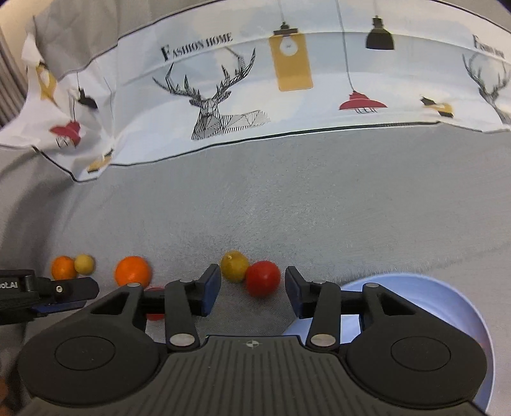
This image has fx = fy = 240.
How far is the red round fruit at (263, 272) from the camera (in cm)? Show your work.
True span ~ 3.1 cm
Opposite edges: (263, 260), (263, 297)
Span in the image = 297 - 260 = 37 px
Distance = focal length * true span / span in the image = 240 * 3.1 / 37 = 20.1 cm
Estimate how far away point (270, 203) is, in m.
0.259
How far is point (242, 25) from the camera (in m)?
0.314
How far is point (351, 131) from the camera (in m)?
0.297
